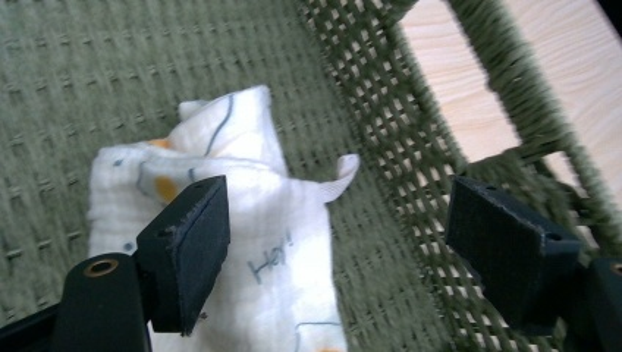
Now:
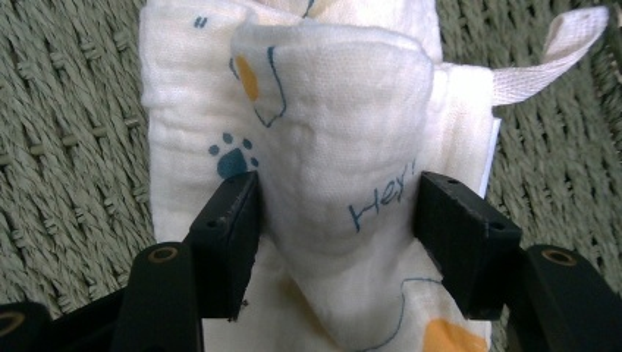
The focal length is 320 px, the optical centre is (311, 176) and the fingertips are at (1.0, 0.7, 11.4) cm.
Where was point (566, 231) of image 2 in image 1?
[384, 284]
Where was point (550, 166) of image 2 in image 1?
[366, 244]
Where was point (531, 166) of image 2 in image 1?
[355, 245]
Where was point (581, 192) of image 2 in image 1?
[386, 258]
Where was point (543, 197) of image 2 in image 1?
[366, 263]
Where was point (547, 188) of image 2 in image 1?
[367, 258]
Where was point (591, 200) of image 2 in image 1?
[393, 262]
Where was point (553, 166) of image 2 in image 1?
[368, 243]
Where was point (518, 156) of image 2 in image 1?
[346, 239]
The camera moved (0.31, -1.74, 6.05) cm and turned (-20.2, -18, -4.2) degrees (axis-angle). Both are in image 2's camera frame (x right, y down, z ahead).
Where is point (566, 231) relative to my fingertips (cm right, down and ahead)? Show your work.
Match in image 1: (384, 284)
Lens distortion: small
With the camera's turn undone = (384, 284) rotated by (20.2, 18, 4.2) degrees = (490, 182)
Shift in x = 490 - 566 = -76 px
Pixels from centre = 490 - 311 = 179 px
Depth = (focal length * move right - pixels from centre * move ahead) / shift = (320 * 0.31 - 179 * 6.05) / (-76) = (99.2 - 1082.95) / (-76) = -983.75 / (-76) = 12.9 cm
Right of the camera ≈ 10.5 cm
Down from the camera ≈ 2.2 cm
Offset = (right, down, depth) - fingertips = (10.5, 2.2, 12.9) - (1.0, 0.7, 11.4) = (9.5, 1.5, 1.5) cm
Between the fingers? no
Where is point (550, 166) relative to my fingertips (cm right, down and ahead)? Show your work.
Match in image 1: (366, 244)
Lens distortion: small
With the camera's turn undone = (366, 244) rotated by (20.2, 18, 4.2) degrees = (477, 138)
Shift in x = 477 - 550 = -73 px
Pixels from centre = 477 - 311 = 166 px
Depth = (focal length * move right - pixels from centre * move ahead) / shift = (320 * 0.31 - 166 * 6.05) / (-73) = (99.2 - 1004.3) / (-73) = -905.1 / (-73) = 12.4 cm
Right of the camera = (x - centre x) * depth / focal length = (550 - 311) * 12.4 / 320 = 9.3 cm
Down from the camera = (y - centre y) * depth / focal length = (166 - 176) * 12.4 / 320 = -0.4 cm
Offset = (right, down, depth) - fingertips = (9.3, -0.4, 12.4) - (1.0, 0.7, 11.4) = (8.3, -1.1, 1.0) cm
Between the fingers? no
